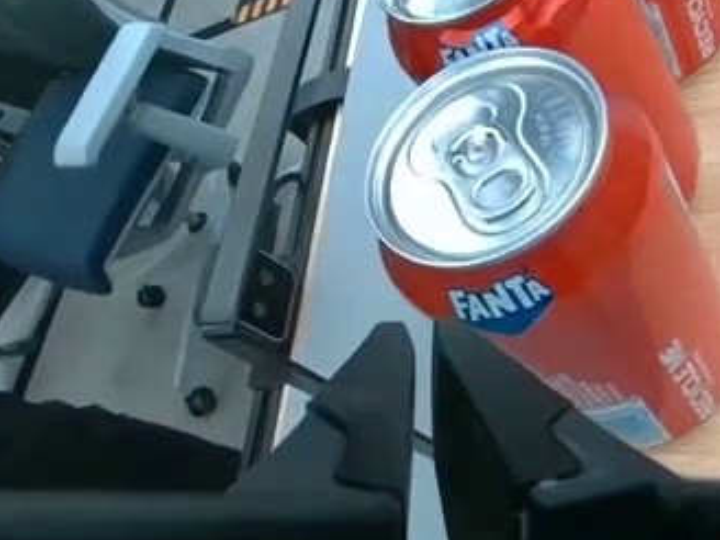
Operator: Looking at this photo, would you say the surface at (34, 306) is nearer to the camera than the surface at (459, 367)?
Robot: nope
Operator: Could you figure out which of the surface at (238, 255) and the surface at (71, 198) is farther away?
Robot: I'd go with the surface at (71, 198).
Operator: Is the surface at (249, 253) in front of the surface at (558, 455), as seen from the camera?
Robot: nope
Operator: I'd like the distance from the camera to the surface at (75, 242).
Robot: About 1.12 meters from the camera.
